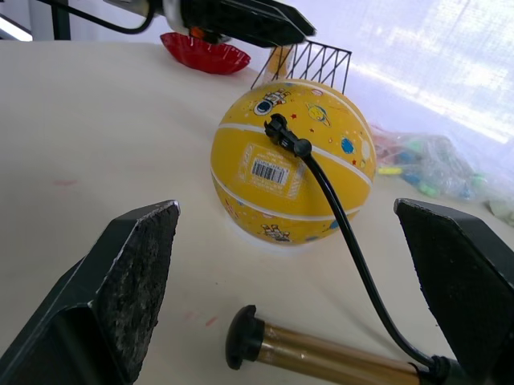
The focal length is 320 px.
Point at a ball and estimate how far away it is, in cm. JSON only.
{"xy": [268, 192], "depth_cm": 27.7}
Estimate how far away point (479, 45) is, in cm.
66.0
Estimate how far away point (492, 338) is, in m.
0.062
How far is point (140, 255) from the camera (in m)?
0.073
